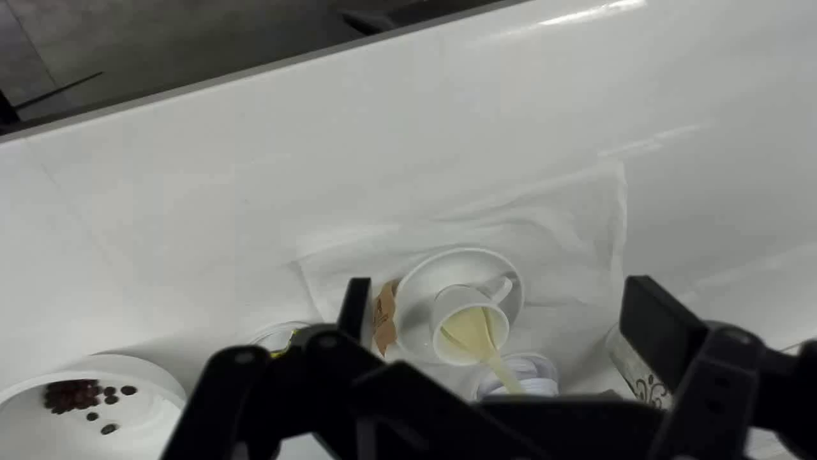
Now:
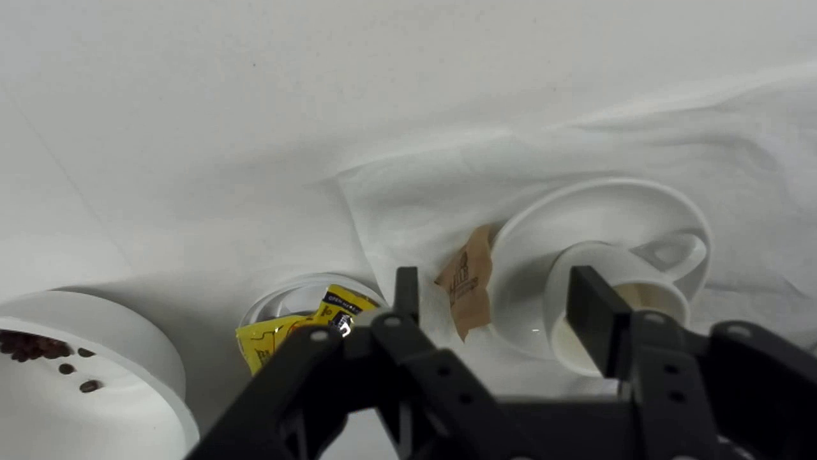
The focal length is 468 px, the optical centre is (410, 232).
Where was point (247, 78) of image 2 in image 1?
[240, 208]
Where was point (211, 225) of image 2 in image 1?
[212, 298]
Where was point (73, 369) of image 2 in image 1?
[97, 416]
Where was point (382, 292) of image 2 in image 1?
hidden
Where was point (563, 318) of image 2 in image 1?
[441, 333]
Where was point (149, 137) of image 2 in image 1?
[175, 246]
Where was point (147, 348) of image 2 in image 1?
[172, 385]
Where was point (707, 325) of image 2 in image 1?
[536, 330]
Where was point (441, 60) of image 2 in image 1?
[355, 191]
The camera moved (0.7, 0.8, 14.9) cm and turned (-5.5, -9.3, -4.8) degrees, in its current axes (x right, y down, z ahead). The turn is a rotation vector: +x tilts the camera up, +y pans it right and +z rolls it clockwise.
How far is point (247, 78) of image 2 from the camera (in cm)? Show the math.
Same point in image 1: (240, 208)
Lens distortion: small
Without the rotation = (240, 208) rotated by (5.5, 9.3, 4.8) degrees = (325, 154)
Shift in x = 325 - 247 = 78 px
Pixels from centre = 325 - 410 = -85 px
Depth = (focal length * move right - pixels from centre * move ahead) / shift = (468 * 0.7 - (-85) * 14.9) / 78 = (327.6 - (-1266.5)) / 78 = 1594.1 / 78 = 20.4 cm
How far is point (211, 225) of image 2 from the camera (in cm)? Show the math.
Same point in image 1: (212, 298)
Lens distortion: small
Without the rotation = (212, 298) rotated by (5.5, 9.3, 4.8) degrees = (295, 238)
Shift in x = 295 - 211 = 84 px
Pixels from centre = 295 - 410 = -115 px
Depth = (focal length * move right - pixels from centre * move ahead) / shift = (468 * 0.7 - (-115) * 14.9) / 84 = (327.6 - (-1713.5)) / 84 = 2041.1 / 84 = 24.3 cm
